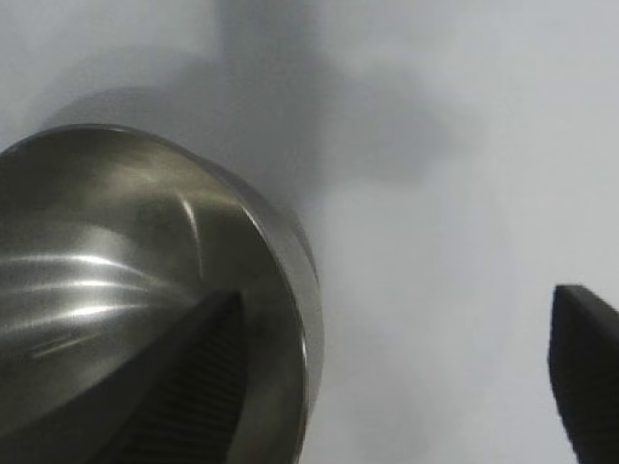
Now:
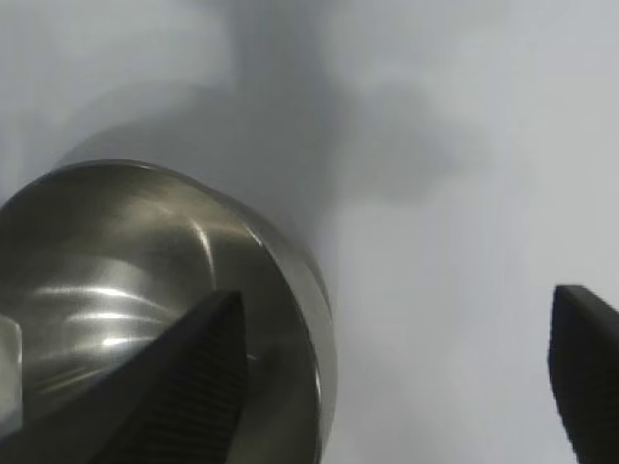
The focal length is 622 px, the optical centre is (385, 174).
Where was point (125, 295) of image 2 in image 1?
[109, 263]
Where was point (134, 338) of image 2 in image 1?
[119, 306]
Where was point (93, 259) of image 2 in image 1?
[73, 226]
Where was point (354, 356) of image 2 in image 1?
[340, 323]
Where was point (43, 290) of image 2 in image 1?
[24, 258]
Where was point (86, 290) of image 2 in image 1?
[68, 258]
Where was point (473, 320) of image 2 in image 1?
[459, 287]
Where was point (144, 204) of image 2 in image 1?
[126, 171]
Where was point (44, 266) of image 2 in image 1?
[25, 233]
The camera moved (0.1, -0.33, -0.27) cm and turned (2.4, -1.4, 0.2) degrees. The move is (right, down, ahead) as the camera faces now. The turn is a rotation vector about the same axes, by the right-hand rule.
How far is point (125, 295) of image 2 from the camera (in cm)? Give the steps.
Same point in image 1: (109, 263)
Lens distortion: small
With the camera's turn undone = (109, 263) rotated by (-2.4, 1.4, -0.2) degrees = (126, 290)
Disparity in y = 290 − 295 = -5 px, too small to triangulate
Estimated depth ≈ 35.3 cm
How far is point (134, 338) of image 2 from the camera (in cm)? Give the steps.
Same point in image 1: (119, 306)
Lens distortion: small
With the camera's turn undone = (119, 306) rotated by (-2.4, 1.4, -0.2) degrees = (135, 333)
Disparity in y = 333 − 338 = -5 px, too small to triangulate
Estimated depth ≈ 35.3 cm
